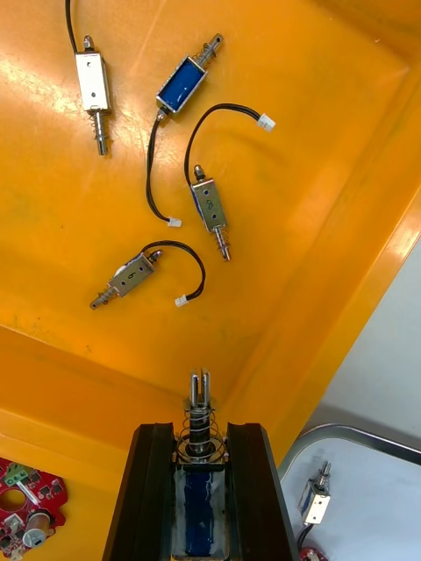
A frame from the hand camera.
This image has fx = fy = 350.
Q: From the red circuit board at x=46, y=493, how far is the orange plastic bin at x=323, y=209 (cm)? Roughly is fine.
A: Close to 30 cm.
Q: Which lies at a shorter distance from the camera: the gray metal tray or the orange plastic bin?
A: It's the orange plastic bin.
